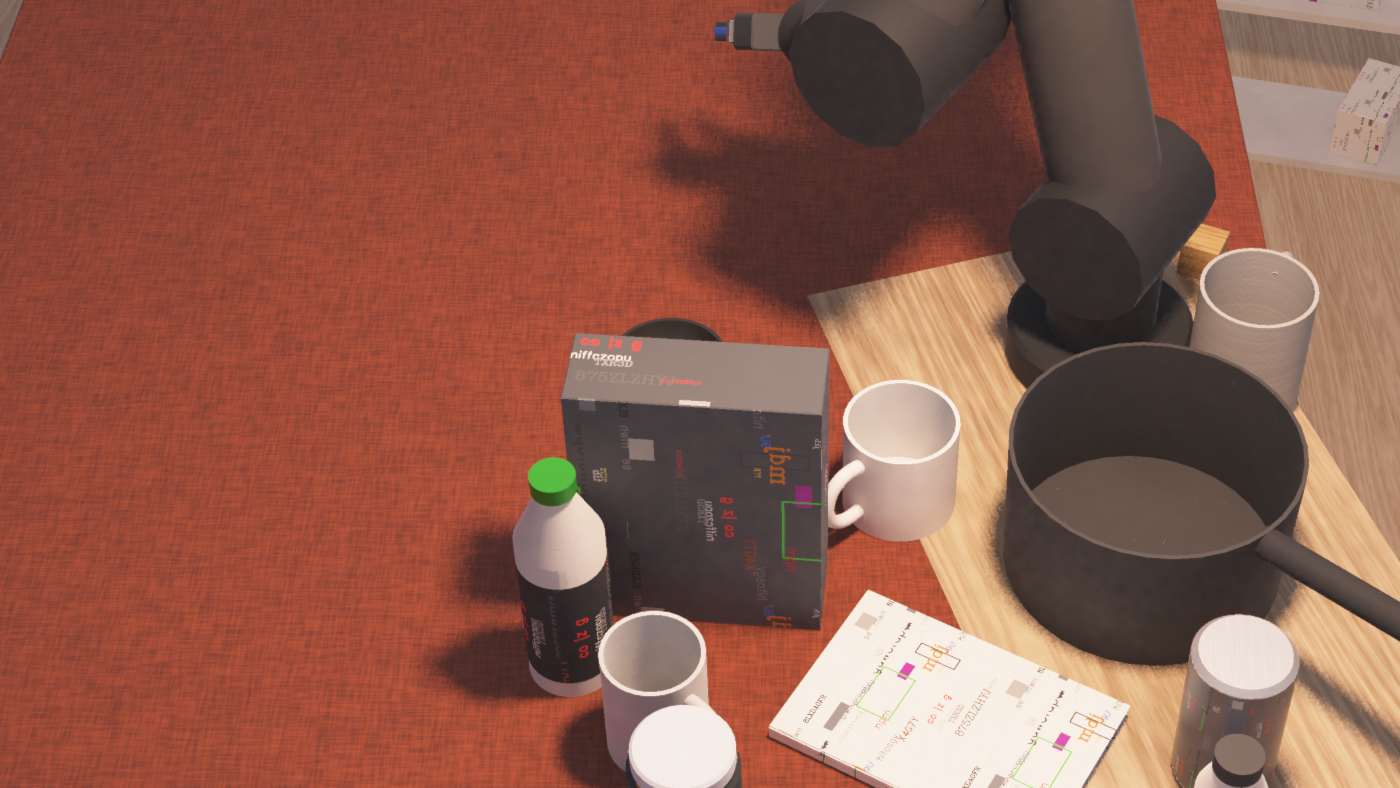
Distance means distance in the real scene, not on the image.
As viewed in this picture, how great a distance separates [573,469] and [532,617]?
12.2cm

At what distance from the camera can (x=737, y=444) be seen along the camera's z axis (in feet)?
5.019

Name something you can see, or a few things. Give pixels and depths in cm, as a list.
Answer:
- book (943, 709): 159.1 cm
- pot (1159, 490): 173.0 cm

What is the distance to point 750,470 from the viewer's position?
1.546m

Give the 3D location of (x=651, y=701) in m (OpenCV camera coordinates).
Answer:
(-0.031, 0.194, 1.510)

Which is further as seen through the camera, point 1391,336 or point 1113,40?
point 1391,336

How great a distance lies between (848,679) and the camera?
1.611 metres

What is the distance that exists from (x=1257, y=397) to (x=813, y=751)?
0.398 metres

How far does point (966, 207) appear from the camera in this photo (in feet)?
6.430

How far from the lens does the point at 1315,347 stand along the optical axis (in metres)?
2.971

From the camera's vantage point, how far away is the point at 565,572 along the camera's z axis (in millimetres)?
1530

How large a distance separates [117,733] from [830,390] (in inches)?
22.90

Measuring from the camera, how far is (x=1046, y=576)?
63.44 inches

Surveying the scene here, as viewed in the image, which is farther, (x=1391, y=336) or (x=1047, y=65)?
(x=1391, y=336)

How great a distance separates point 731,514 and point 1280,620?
1.290 feet

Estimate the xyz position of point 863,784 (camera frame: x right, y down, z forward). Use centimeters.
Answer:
(10.7, 25.6, 156.5)

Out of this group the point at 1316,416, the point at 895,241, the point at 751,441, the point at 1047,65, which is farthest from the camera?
the point at 1316,416

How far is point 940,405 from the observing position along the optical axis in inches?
67.02
